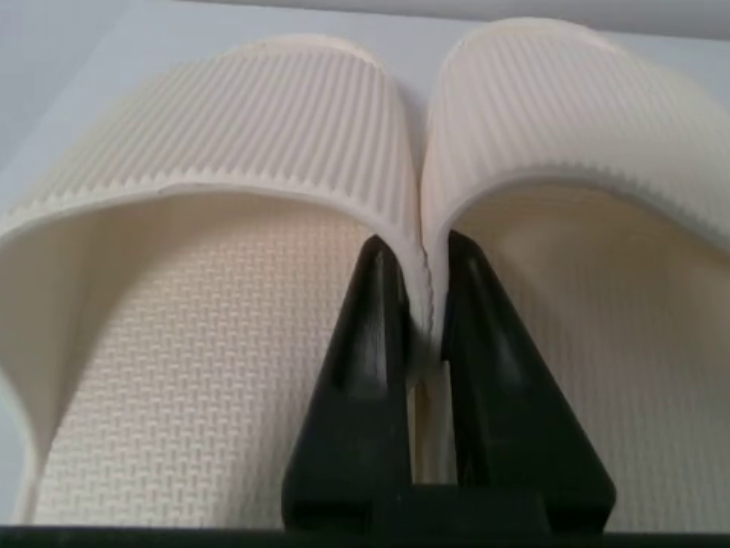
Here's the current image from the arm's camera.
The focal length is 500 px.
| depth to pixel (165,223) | 145 mm. |
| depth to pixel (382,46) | 245 mm. |
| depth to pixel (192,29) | 264 mm. |
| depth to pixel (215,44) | 257 mm. |
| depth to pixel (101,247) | 140 mm. |
